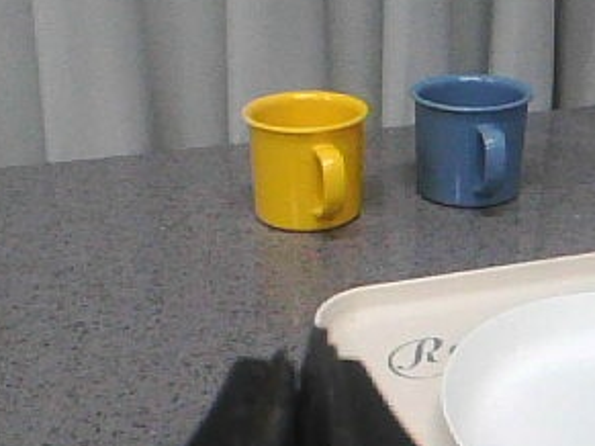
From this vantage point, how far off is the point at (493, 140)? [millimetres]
About 611 mm
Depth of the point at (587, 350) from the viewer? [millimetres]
About 466 mm
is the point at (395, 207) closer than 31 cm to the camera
No
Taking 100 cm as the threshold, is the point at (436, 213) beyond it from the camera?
No
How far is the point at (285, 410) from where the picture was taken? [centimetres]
About 10.9 cm
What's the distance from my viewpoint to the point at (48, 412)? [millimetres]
About 444 mm
